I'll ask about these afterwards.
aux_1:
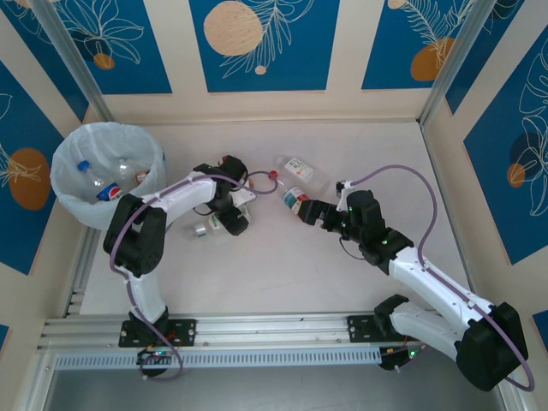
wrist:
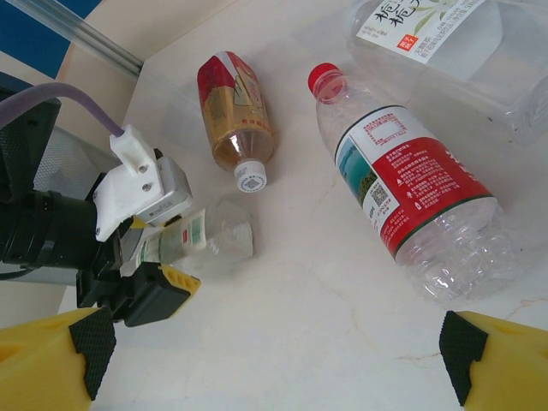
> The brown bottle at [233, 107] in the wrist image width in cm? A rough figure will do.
7
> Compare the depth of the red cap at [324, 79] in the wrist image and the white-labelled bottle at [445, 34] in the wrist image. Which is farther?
red cap
